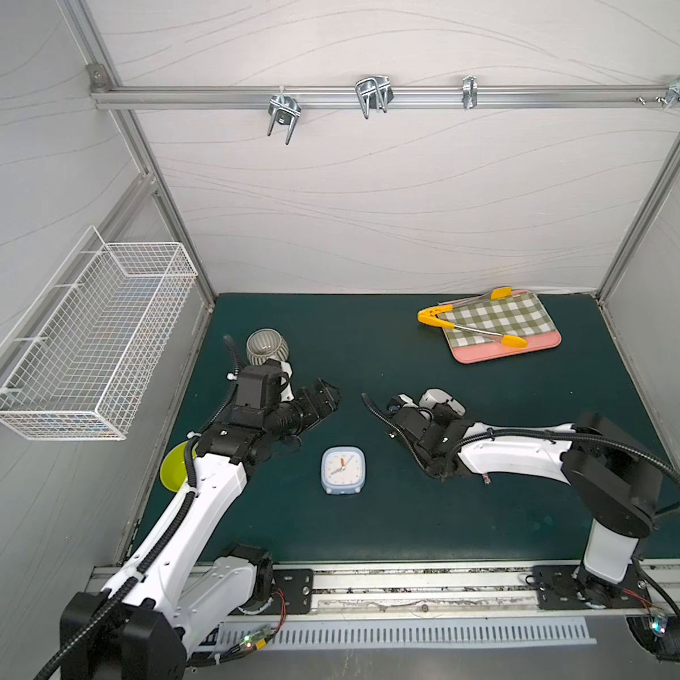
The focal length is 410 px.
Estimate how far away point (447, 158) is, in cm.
93.8
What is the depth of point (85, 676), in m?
0.388
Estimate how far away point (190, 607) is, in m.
0.502
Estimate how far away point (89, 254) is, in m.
0.748
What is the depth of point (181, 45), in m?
0.772
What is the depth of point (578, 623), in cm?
72.3
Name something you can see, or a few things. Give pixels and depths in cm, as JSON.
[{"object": "white wire basket", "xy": [83, 357], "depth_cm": 69.6}, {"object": "yellow steel tongs", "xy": [427, 315], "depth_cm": 115.6}, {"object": "pink tray checkered cloth", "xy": [484, 328], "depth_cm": 115.4}, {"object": "aluminium crossbar", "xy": [382, 94], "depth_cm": 75.8}, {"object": "blue alarm clock", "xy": [344, 468], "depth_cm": 86.6}]
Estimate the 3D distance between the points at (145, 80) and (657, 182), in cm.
114.0
